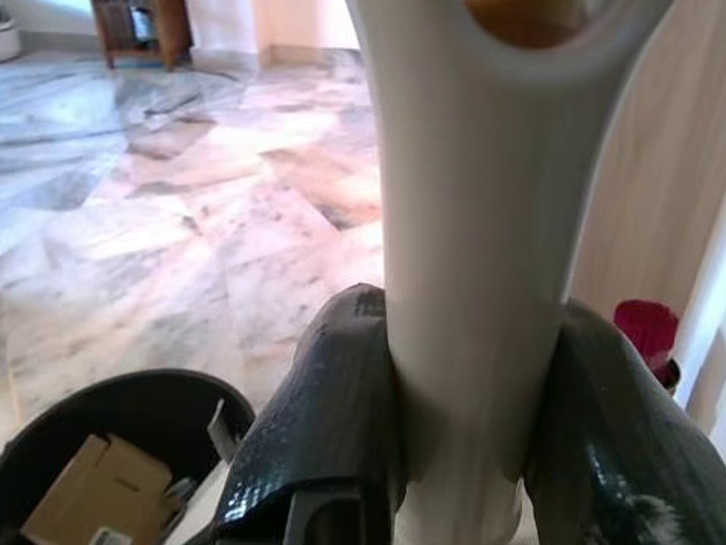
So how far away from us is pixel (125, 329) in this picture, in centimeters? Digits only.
129.3
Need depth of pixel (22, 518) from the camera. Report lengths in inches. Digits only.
28.3
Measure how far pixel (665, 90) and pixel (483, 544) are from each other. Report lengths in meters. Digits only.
0.839
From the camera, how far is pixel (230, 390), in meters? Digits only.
0.750
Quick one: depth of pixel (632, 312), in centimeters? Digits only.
80.5
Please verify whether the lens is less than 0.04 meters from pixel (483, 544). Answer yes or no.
No.
